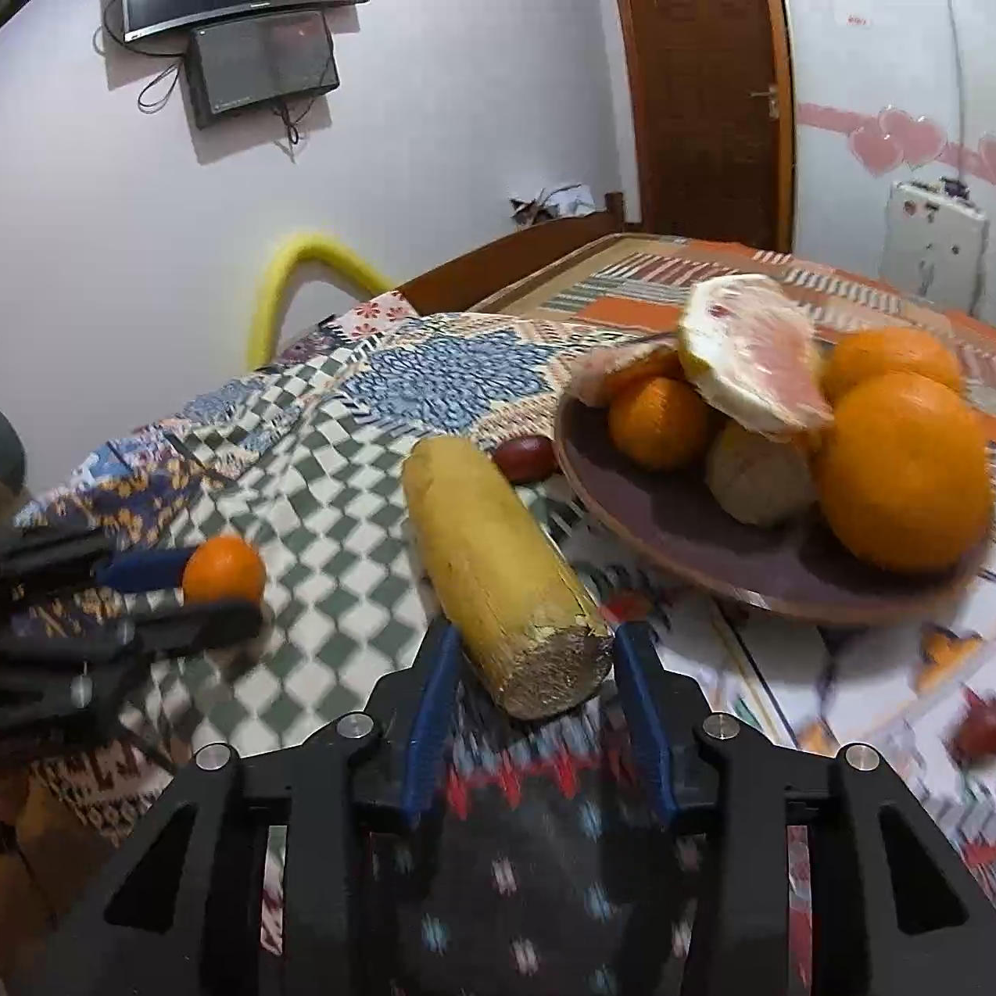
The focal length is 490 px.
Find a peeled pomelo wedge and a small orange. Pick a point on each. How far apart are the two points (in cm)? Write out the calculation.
Peeled pomelo wedge: at (743, 340), depth ≈ 13.7 cm
Small orange: at (657, 421), depth ≈ 16.0 cm
Difference across the image ≈ 3.4 cm
Depth difference = 16.0 - 13.7 = 2.3 cm
Straight-line distance = √(difference across the image² + depth difference²) = √(3.4² + 2.3²) = 4.1 cm
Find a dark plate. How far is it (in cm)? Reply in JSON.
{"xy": [796, 569], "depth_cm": 13.5}
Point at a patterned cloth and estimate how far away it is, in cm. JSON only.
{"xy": [301, 456], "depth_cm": 22.0}
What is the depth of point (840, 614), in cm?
10.7
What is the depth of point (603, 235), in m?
1.14
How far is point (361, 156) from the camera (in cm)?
105.3
